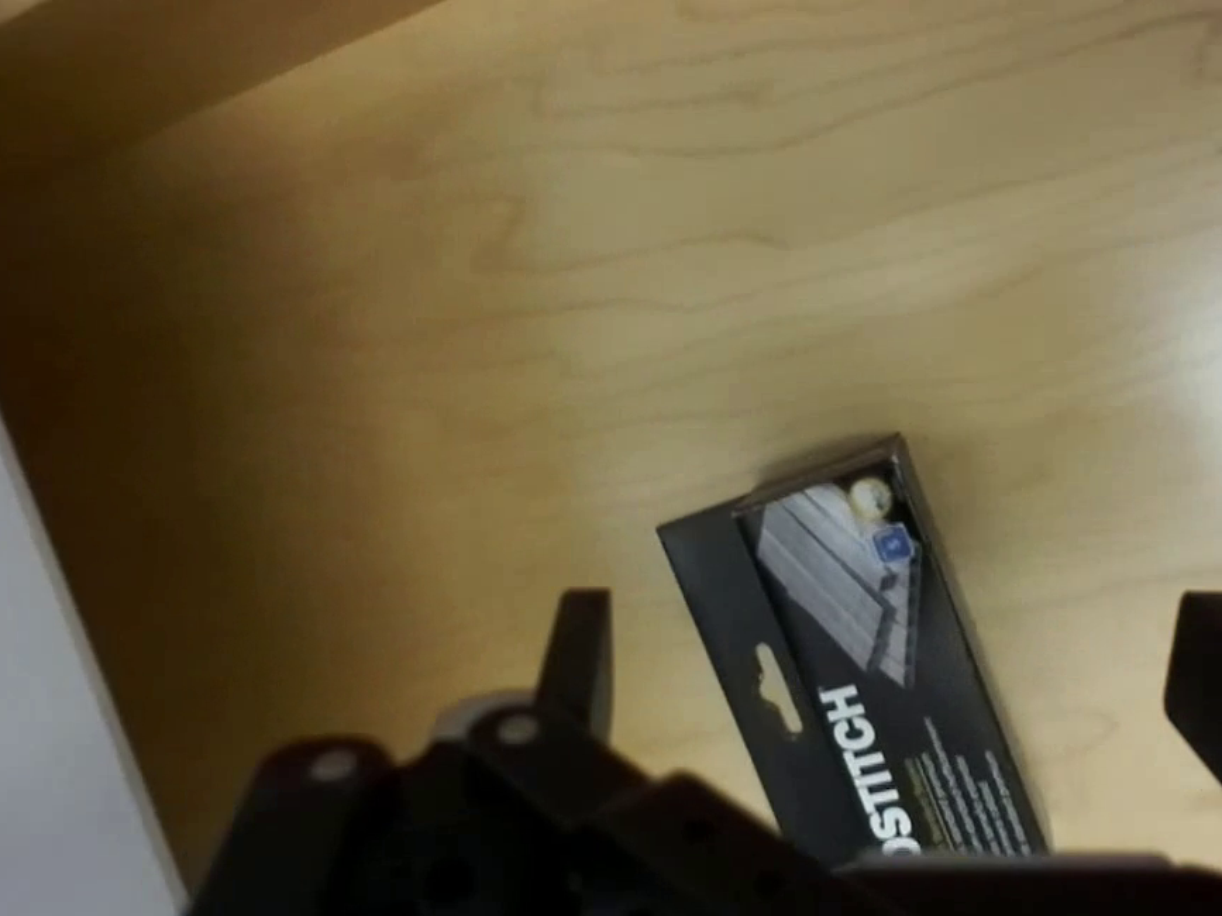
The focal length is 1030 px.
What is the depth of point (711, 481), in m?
0.28
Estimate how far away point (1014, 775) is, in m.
0.26
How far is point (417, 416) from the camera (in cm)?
29.5
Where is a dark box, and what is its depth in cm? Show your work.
Pixel: (852, 663)
Opposite edges: (739, 726), (973, 641)
Span in pixels = √((973 − 739)² + (726 − 641)²) = 249 px
Real span ≈ 6.9 cm
Depth = focal length × real span ÷ span in pixels = 1030 × 6.9 ÷ 249 = 28.5 cm
